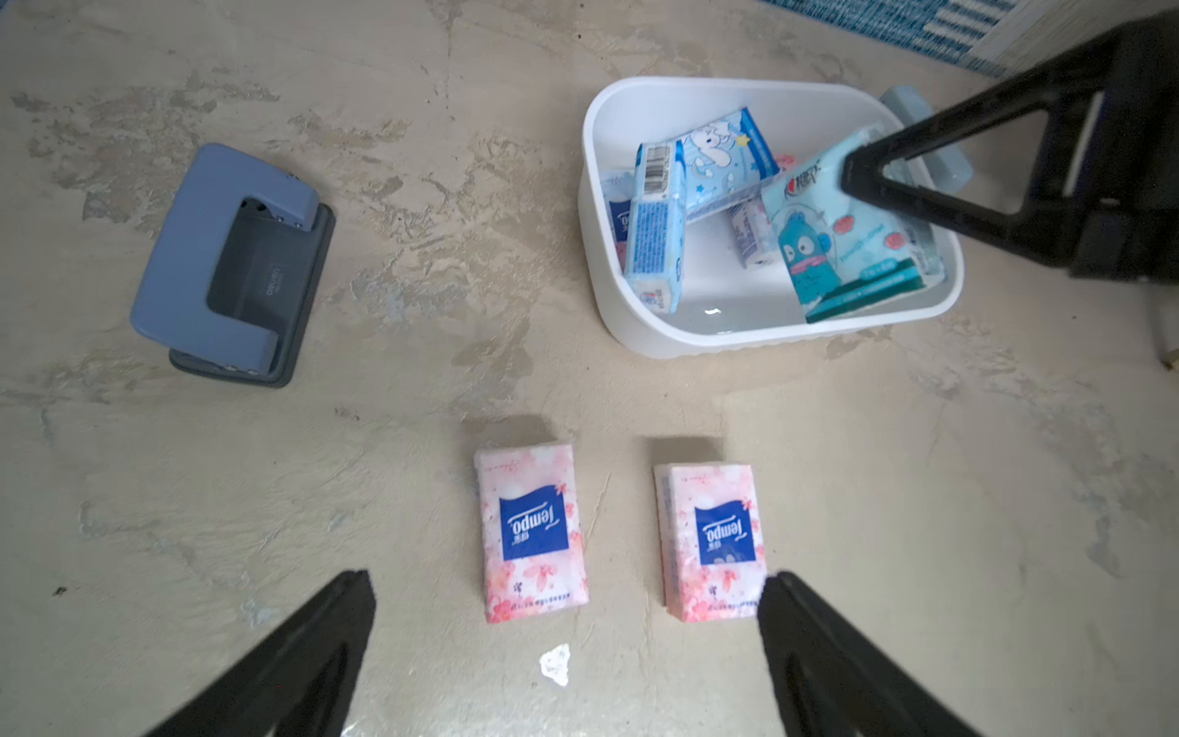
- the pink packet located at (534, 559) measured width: 4.6 centimeters
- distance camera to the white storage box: 29.1 centimeters
